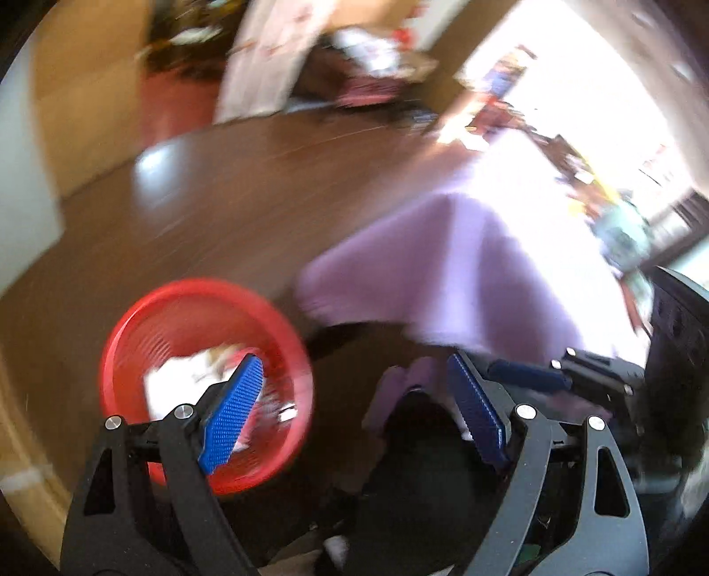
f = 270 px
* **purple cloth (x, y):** <443, 274>
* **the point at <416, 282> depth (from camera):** 22.1 cm
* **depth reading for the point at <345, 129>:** 166.5 cm
